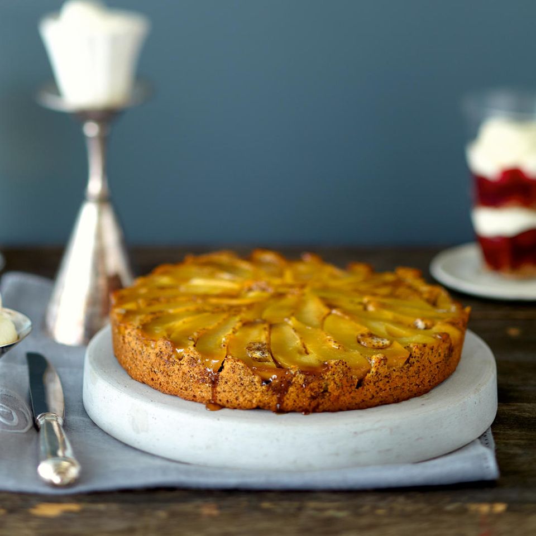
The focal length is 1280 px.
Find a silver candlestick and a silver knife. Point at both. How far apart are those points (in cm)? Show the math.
Silver candlestick: pixel (90, 235), depth ≈ 107.8 cm
Silver knife: pixel (51, 423), depth ≈ 84.2 cm
Difference in the image plane ≈ 13.0 cm
Depth difference = 107.8 − 84.2 = 23.6 cm
Total distance = √(difference in the image plane² + depth difference²) = √(13.0² + 23.6²) = 26.9 cm
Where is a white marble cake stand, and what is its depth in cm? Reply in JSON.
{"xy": [292, 430], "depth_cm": 80.1}
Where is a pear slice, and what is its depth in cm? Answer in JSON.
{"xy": [327, 347], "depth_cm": 85.5}
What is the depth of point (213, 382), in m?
0.827
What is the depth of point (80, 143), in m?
1.460
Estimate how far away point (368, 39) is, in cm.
144.8
